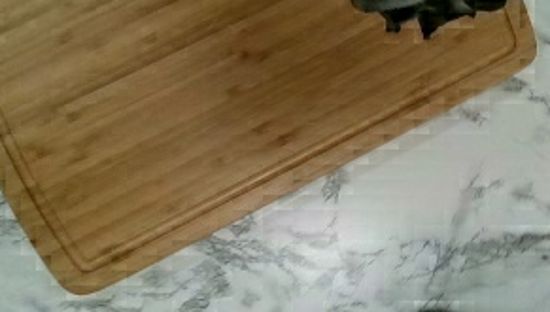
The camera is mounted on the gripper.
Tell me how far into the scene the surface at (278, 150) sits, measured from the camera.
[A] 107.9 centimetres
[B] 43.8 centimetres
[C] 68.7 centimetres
B
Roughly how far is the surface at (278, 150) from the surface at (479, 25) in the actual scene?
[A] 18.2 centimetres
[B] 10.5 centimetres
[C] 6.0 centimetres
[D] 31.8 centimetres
A
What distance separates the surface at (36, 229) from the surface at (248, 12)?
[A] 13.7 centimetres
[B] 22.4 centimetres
B
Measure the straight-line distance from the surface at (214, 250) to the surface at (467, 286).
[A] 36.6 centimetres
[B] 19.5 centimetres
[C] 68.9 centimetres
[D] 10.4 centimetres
B
